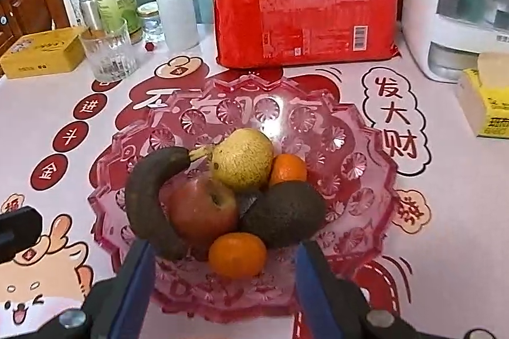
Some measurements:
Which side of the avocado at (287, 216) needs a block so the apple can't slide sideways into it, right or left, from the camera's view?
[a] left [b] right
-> a
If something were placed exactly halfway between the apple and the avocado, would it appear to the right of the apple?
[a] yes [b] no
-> a
